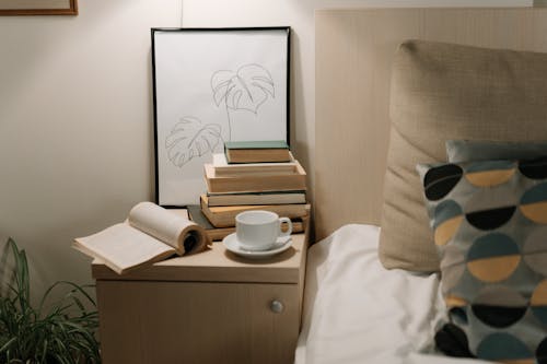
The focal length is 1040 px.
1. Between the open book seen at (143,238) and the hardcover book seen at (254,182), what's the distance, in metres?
0.267 m.
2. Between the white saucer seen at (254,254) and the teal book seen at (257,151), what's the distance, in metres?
0.271 m.
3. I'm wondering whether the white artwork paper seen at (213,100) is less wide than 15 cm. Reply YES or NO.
NO.
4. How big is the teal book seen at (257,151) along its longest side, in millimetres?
141 mm.
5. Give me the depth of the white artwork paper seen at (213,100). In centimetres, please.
243.7 cm.
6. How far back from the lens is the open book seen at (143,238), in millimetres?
2193 mm.
